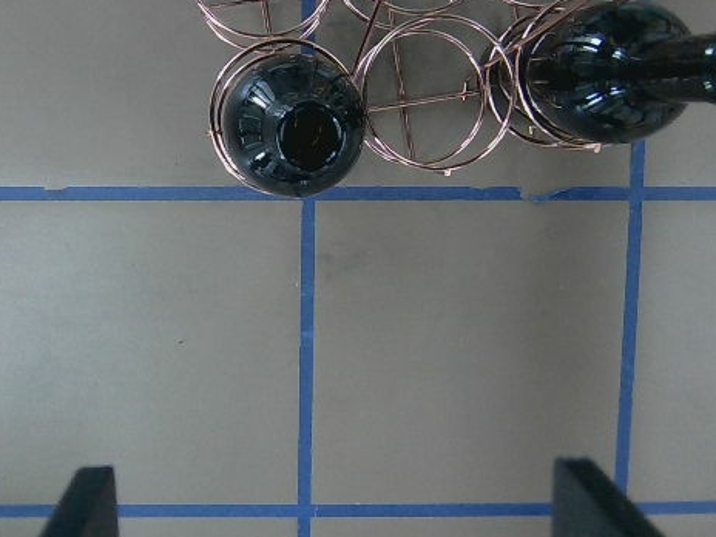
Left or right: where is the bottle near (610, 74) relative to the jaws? Right, no doubt.
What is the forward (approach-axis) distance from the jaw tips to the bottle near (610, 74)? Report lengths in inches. That'd be 7.3 in.
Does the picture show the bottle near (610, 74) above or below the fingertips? The bottle near (610, 74) appears above the fingertips in the picture.
